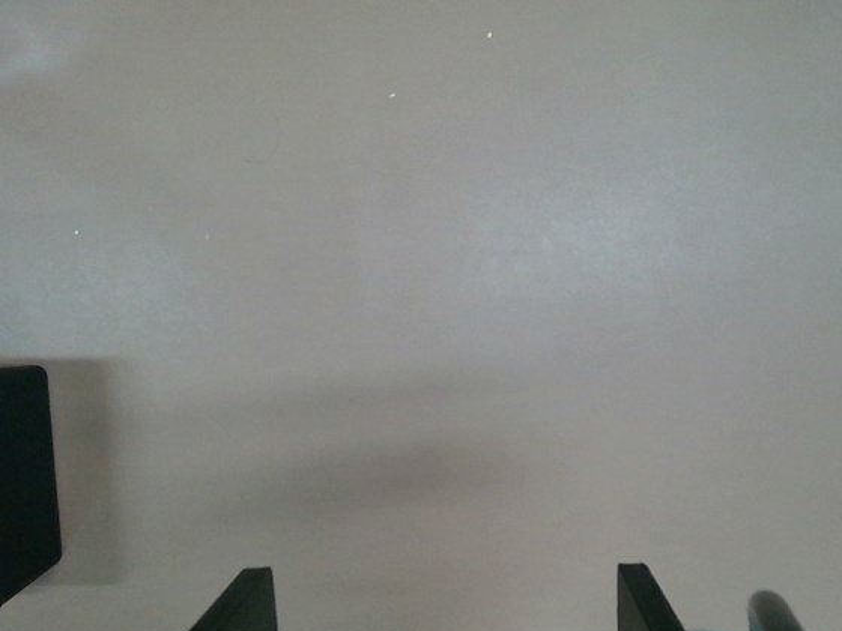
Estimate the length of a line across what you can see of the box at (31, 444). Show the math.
Physical size ≈ 22.5 cm
Edge pixels: (31, 365), (31, 583)
Apparent size = 583 - 365 = 218 px
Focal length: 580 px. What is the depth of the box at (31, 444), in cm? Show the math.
Depth = focal length × physical size / apparent size = 580 × 22.5 / 218 = 59.9 cm
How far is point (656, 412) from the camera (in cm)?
61.0
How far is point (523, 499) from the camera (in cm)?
62.4
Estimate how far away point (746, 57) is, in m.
0.567
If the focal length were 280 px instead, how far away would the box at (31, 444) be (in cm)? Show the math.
Depth = focal length × physical size / apparent size = 280 × 22.5 / 218 = 28.9 cm
